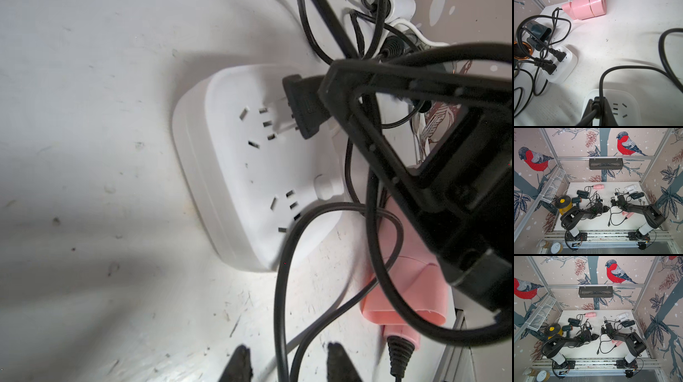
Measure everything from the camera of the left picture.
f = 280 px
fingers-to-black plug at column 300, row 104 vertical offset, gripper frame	up 7 cm
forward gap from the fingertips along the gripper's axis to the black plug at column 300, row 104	6 cm
